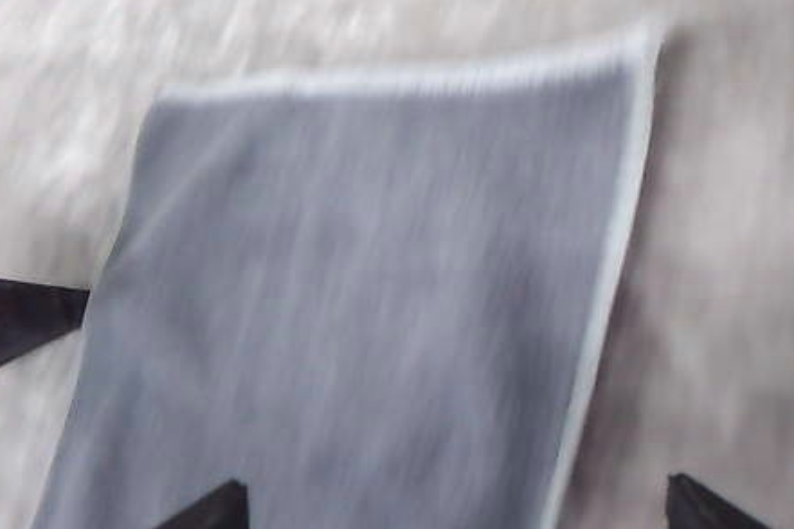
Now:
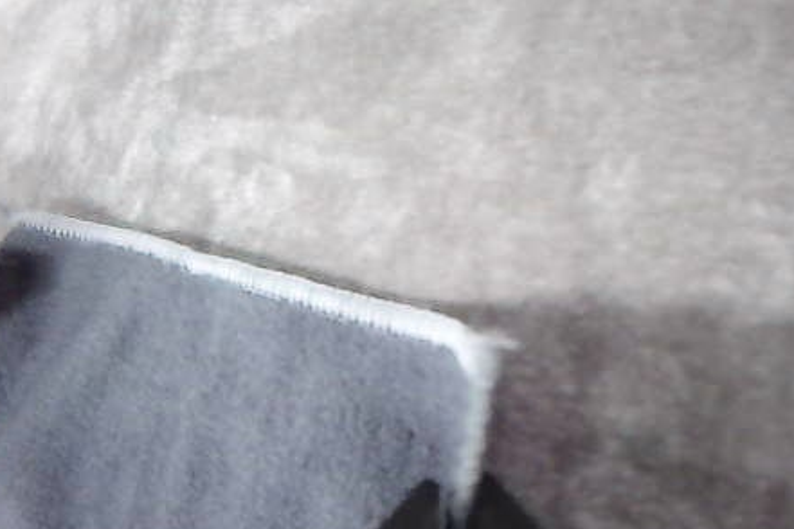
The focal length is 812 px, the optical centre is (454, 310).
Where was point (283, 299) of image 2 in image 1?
[394, 92]
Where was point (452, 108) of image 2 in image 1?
out of view
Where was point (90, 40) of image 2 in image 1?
out of view
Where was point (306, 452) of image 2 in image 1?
[425, 191]
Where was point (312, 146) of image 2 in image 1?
out of view
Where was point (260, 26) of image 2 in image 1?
out of view
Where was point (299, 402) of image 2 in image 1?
[415, 159]
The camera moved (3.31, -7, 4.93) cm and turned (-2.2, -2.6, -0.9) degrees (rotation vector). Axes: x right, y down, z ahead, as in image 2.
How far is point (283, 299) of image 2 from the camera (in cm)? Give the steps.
In image 1: (394, 92)
Lens distortion: small
With the camera's turn undone = (394, 92) rotated by (2.2, 2.6, 0.9) degrees = (434, 58)
Disparity in y = 58 - 299 = -241 px
Pixels from centre = 58 - 310 = -252 px
Depth = (focal length × move down - pixels from centre × move ahead) / disparity = (812 × (-7) - (-252) × 4.93) / (-241) = (-5684 - (-1242.36)) / (-241) = -4441.64 / (-241) = 18.4 cm
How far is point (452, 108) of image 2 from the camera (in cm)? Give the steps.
In image 1: out of view, so can't triangulate
Estimated depth ≈ 16.4 cm
